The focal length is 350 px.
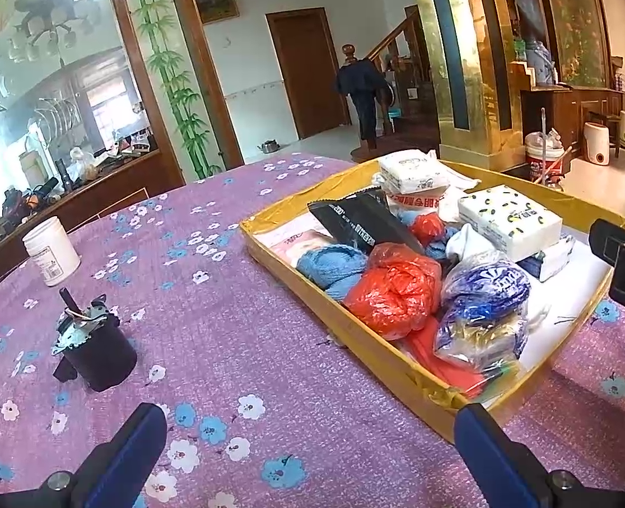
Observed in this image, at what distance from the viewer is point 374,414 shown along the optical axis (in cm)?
17.8

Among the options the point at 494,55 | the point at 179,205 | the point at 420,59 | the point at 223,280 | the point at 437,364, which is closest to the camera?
the point at 437,364

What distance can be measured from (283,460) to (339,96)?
557.4 centimetres

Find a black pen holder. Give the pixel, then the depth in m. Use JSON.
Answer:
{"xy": [97, 348], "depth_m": 0.234}

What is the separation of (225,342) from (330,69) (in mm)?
5530

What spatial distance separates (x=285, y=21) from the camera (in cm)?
428.0

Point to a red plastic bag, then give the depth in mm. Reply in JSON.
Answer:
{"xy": [396, 287], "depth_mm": 197}

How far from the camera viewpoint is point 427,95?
3139 mm

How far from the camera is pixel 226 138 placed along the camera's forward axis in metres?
1.358

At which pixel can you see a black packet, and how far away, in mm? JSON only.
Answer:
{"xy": [363, 222], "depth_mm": 275}

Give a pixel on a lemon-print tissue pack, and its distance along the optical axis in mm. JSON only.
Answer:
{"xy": [508, 219], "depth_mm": 220}

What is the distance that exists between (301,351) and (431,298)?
3.94 inches

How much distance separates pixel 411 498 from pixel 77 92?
5.180 ft

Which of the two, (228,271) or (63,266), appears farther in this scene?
(63,266)

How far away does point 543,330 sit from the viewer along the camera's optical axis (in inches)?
7.33

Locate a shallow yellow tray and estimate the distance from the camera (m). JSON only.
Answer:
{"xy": [371, 343], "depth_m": 0.182}

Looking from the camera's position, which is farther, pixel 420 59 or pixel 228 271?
pixel 420 59

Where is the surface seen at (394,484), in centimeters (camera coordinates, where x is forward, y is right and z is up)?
(13.7, 4.1, -11.1)

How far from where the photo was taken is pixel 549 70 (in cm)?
187.5

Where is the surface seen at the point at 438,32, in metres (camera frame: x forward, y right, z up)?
(1.758, 0.780, 1.439)

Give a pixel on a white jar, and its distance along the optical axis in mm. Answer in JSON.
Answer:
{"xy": [52, 251], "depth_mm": 492}

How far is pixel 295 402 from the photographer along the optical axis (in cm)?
19.9

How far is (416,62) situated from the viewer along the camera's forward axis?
10.414 feet
